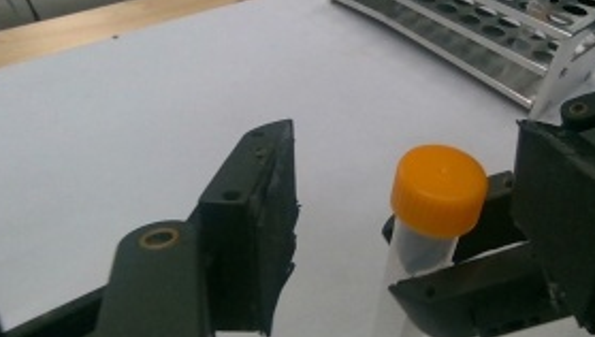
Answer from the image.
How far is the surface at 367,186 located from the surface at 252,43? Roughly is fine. 188 mm
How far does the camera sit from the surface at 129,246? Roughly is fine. 73 mm
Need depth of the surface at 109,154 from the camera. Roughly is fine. 309 mm
